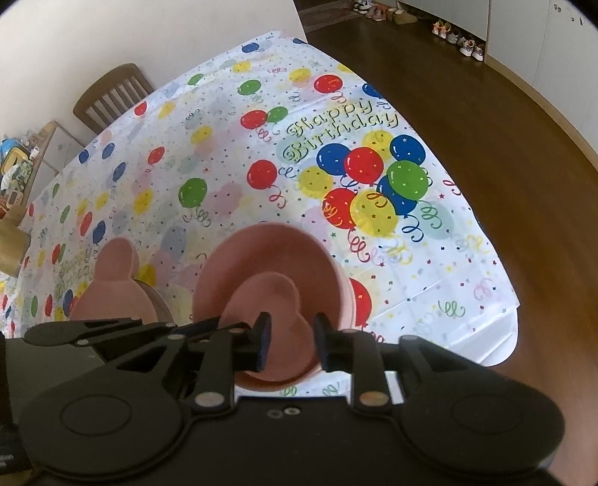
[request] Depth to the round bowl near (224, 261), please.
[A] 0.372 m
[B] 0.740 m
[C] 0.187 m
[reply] C
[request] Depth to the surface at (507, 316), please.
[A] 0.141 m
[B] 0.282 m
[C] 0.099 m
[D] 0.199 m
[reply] D
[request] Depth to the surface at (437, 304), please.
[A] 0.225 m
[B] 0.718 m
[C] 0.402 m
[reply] A
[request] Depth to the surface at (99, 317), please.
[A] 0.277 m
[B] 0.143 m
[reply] A
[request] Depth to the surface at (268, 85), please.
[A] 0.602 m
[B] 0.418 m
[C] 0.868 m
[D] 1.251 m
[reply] B
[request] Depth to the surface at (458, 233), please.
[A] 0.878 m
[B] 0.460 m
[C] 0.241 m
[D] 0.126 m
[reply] C
